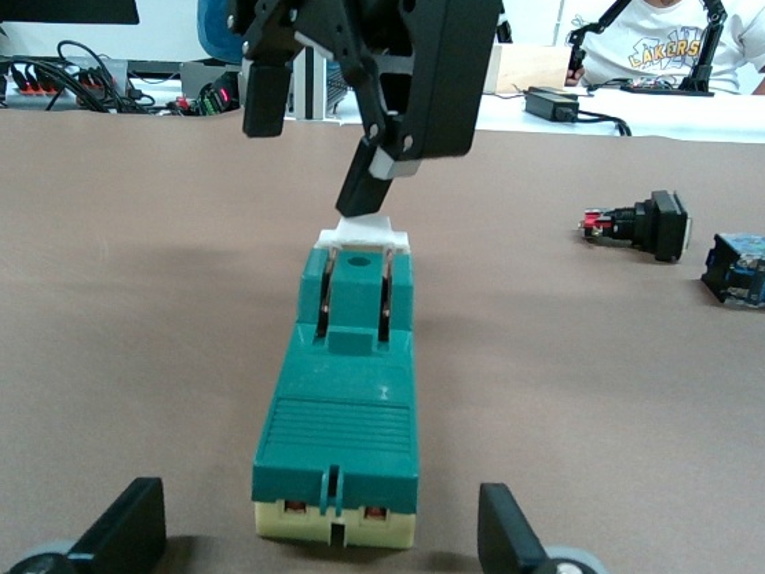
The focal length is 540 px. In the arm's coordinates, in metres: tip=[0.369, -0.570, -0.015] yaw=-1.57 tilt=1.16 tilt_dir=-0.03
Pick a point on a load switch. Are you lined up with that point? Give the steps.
Load switch: at (337, 415)
Going straight down, the gripper lands at: (321, 511)
Error right in the picture ≈ 0.004 m
Error up in the picture ≈ 0.004 m
Picture right, in the arm's axes = (cos(yaw), sin(yaw)) = (cos(-1.57), sin(-1.57)) = (0.001, -1.000)
Picture up, in the arm's axes = (-sin(yaw), cos(yaw)) = (1.000, 0.001)
Move = error right × picture right + error up × picture up = 0.004 × (0.001, -1.000) + 0.004 × (1.000, 0.001) = (0.004, -0.004) m
Target = tip + move = (0.369, -0.570) + (0.004, -0.004) = (0.373, -0.574) m
Length of the move = √(0.004² + (-0.004)²) = 0.006 m
Lined up (within 0.02 m)? 0.006 < 0.02, so yes
